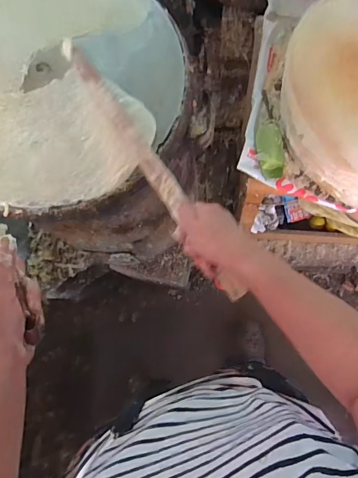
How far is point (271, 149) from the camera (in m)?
0.703
